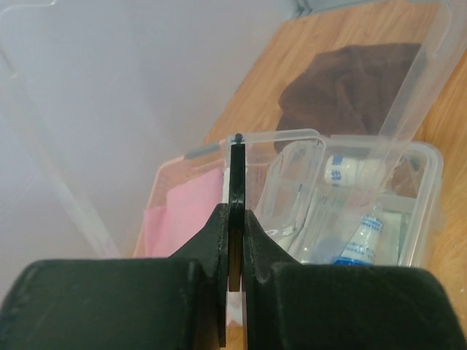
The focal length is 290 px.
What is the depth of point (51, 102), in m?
0.473
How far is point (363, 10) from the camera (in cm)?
61.1
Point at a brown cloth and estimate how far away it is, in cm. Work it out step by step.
Pixel: (344, 94)
Endpoints: (284, 90), (399, 88)
Span in pixels = √((399 - 284)² + (90 - 88)²) = 115 px
True span ≈ 19.4 cm
Distance from the camera = focal length × true span / span in pixels = 290 × 19.4 / 115 = 48.9 cm
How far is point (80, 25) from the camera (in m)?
0.478
